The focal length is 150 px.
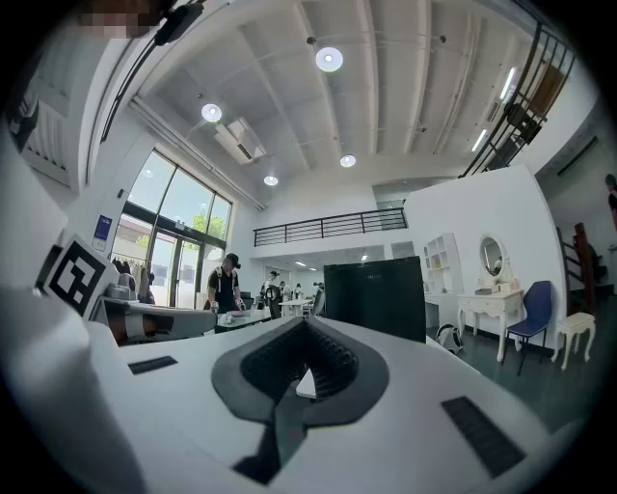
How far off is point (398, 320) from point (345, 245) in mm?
4715

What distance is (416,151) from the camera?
4.849 meters

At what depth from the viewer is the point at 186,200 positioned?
3.711 meters

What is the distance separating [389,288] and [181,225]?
504.7 centimetres

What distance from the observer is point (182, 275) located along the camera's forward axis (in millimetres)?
3398

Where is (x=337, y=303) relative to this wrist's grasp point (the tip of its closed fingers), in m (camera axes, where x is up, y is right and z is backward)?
(-0.193, 0.135, -0.468)

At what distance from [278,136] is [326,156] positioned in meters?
2.208

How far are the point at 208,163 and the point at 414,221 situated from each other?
6.840 metres

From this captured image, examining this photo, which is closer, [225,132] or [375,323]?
[375,323]

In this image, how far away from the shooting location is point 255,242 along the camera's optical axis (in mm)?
6368

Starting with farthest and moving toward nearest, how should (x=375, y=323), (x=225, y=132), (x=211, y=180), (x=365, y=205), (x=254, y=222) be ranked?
(x=254, y=222) → (x=365, y=205) → (x=211, y=180) → (x=225, y=132) → (x=375, y=323)

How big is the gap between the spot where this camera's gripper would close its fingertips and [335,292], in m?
0.519

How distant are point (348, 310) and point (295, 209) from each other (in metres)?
5.908

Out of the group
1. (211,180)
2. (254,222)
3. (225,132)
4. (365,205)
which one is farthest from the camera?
(254,222)

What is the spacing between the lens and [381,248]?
5.001 metres

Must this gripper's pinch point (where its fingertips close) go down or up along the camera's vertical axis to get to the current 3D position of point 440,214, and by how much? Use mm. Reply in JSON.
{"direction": "up", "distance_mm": 722}

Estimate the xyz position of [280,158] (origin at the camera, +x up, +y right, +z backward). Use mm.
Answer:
(3557, -1124, -5442)

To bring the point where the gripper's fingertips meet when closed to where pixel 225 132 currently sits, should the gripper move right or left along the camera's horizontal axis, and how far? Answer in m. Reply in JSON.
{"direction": "left", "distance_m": 2.464}

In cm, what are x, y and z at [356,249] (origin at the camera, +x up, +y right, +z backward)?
(-17.5, 178.5, -512.4)

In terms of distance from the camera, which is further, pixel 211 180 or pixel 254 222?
pixel 254 222

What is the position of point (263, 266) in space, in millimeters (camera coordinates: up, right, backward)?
(-1062, -2085, -6736)

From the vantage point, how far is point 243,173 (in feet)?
18.201

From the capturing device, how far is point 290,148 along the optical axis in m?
4.940

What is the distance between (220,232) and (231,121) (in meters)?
3.904

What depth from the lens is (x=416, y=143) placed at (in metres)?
4.418

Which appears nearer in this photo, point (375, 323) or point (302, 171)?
point (375, 323)

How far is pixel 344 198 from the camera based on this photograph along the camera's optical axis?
221.45 inches
